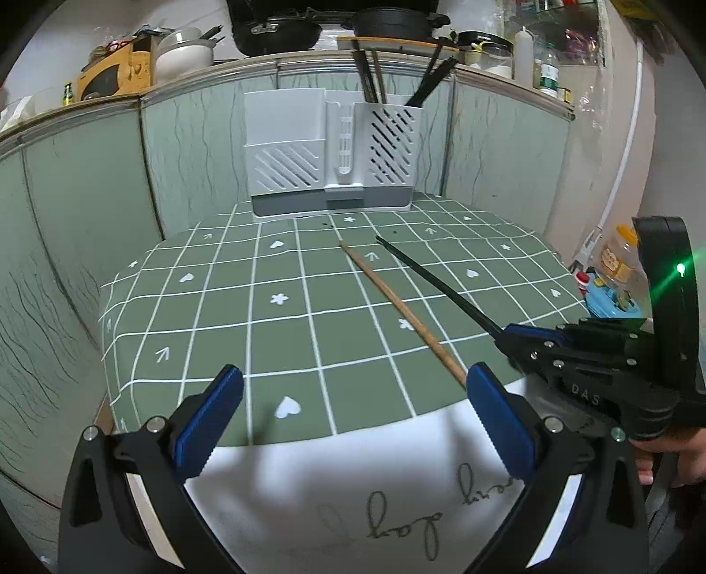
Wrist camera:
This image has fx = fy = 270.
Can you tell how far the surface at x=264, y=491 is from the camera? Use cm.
10.6
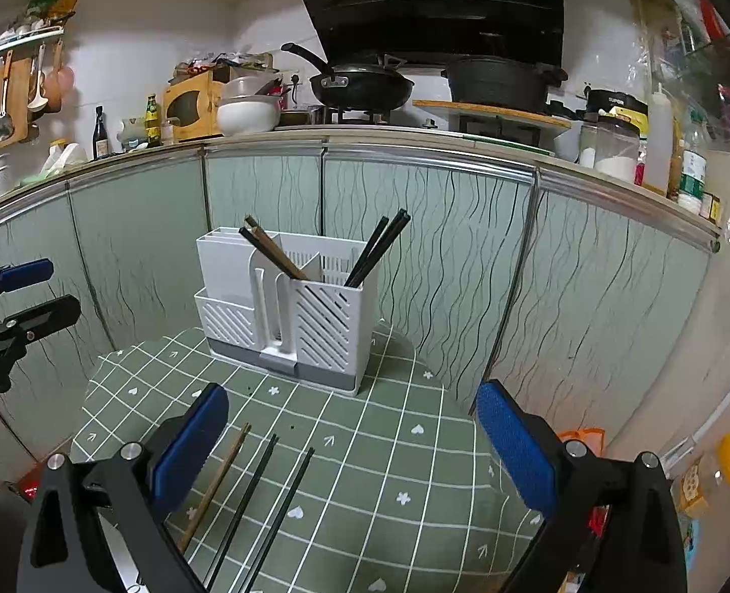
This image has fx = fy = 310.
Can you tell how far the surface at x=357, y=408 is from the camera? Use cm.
38.0
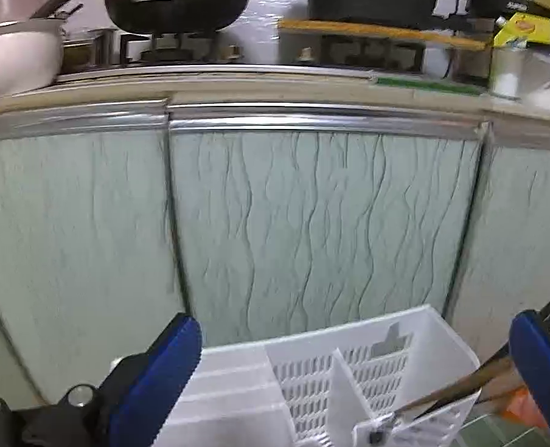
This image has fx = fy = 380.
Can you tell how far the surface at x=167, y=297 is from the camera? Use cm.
58.7
